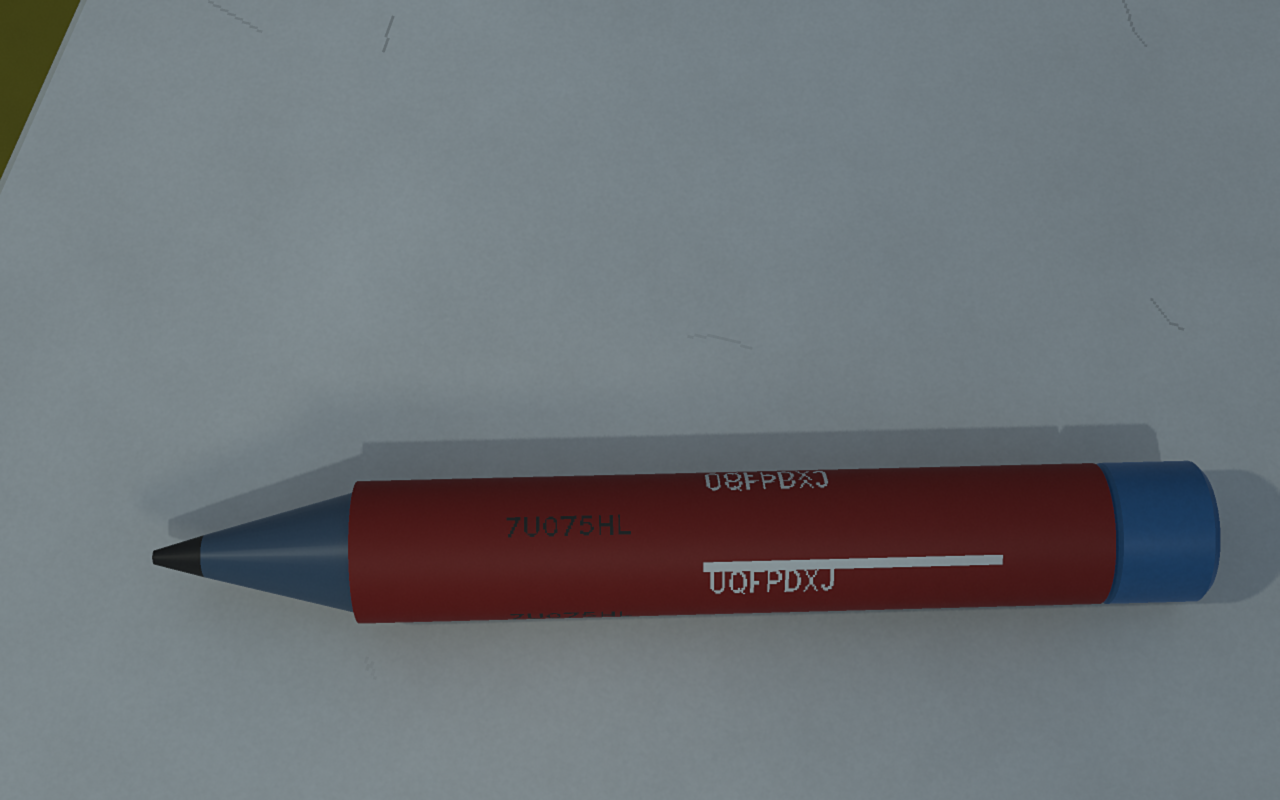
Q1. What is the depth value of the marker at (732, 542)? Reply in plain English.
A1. The depth is 21.3 centimetres.

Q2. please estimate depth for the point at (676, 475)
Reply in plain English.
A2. Looks like 22.0 centimetres.

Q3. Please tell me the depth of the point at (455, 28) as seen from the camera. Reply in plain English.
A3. 26.2 centimetres.

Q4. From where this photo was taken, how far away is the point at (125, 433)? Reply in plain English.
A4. Looks like 23.7 centimetres.

